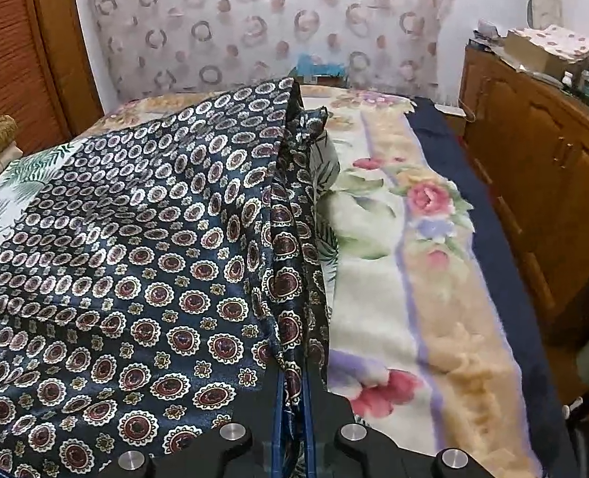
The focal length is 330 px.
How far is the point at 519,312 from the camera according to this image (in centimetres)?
51.6

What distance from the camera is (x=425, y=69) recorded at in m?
1.811

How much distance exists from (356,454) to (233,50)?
7.459 feet

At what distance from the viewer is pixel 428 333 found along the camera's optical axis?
1.616ft

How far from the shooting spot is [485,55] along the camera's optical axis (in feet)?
4.780

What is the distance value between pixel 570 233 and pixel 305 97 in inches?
46.71

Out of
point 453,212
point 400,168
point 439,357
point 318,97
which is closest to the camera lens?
point 439,357

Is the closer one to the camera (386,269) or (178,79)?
(386,269)

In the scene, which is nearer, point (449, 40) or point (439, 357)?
point (439, 357)

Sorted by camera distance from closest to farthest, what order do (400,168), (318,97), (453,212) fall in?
(453,212), (400,168), (318,97)

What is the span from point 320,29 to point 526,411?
2.095 metres

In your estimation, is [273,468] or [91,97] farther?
[91,97]

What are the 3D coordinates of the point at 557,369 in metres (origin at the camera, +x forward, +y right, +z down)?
(0.902, 1.002, 0.452)

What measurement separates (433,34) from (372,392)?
206.4 cm

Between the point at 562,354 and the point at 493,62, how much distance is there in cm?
146.9

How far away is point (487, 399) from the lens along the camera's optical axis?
402 millimetres

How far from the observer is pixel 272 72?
78.27 inches

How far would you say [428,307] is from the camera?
528 mm

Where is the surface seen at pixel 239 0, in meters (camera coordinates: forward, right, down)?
(1.658, -0.332, -1.495)

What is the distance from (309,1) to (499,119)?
1.264 metres

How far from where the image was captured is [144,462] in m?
0.060

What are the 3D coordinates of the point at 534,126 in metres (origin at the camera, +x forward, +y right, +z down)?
(1.120, 1.027, -0.532)

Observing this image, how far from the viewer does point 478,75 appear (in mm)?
1577
